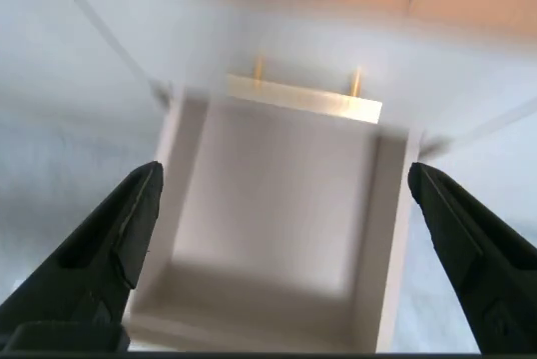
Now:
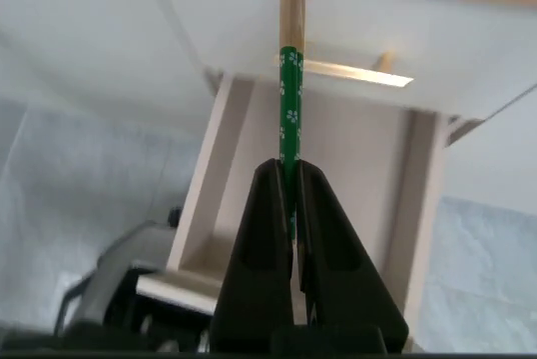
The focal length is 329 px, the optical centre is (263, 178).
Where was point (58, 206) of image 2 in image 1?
out of view
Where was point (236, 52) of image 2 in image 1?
[179, 67]
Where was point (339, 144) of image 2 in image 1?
[304, 155]
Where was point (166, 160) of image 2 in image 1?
[120, 167]
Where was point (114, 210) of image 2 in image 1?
[63, 224]
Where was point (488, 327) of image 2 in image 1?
[452, 326]
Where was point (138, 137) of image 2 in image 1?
[87, 143]
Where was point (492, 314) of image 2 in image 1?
[456, 313]
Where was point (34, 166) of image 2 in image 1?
out of view
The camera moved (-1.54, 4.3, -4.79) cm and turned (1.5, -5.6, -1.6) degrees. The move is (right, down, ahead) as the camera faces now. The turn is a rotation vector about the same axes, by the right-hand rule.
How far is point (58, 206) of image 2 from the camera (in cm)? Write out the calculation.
Match in image 1: out of view, so can't triangulate
Estimated depth: about 109.2 cm
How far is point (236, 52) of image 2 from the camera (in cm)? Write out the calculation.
Match in image 1: (179, 67)
Lens distortion: small
Without the rotation = (179, 67) rotated by (-1.5, 5.6, 1.6) degrees = (216, 77)
Disparity in y = 77 - 52 = 25 px
Pixels from centre = 77 - 178 = -101 px
Depth = (focal length * move down - pixels from centre * move ahead) / disparity = (329 * 4.3 - (-101) * (-4.79)) / 25 = (1414.7 - 483.79) / 25 = 930.91 / 25 = 37.2 cm
